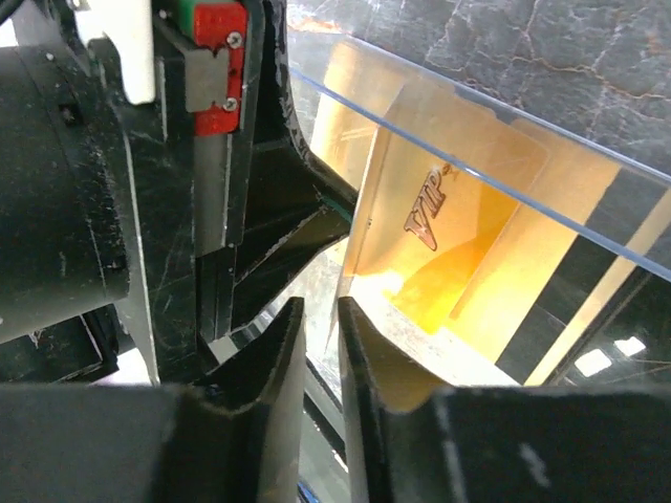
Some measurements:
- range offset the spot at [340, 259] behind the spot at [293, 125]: 126 mm.
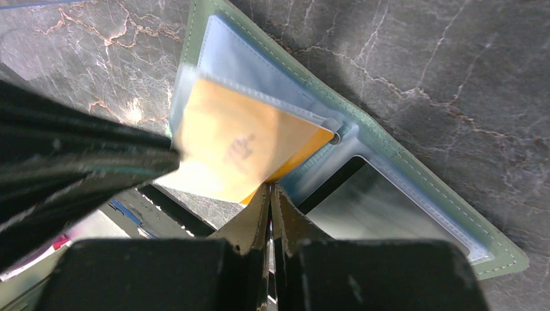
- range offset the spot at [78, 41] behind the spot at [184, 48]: 56 mm.
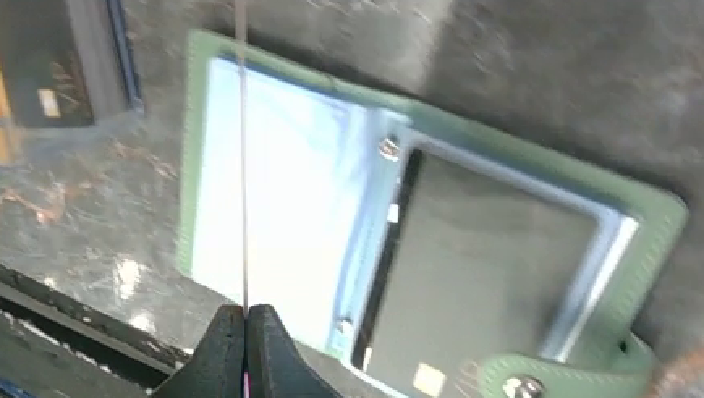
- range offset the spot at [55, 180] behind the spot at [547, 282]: 110 mm.
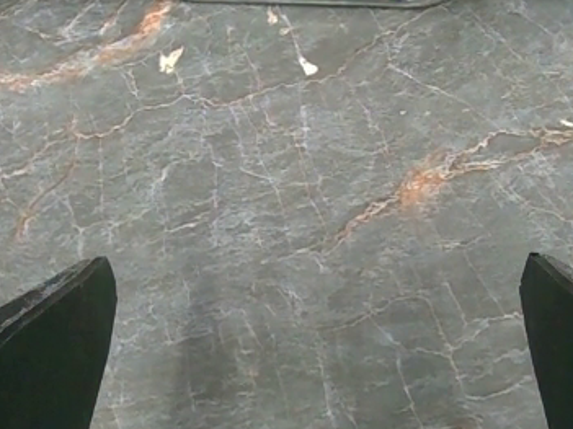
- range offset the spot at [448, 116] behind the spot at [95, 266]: 81 mm.
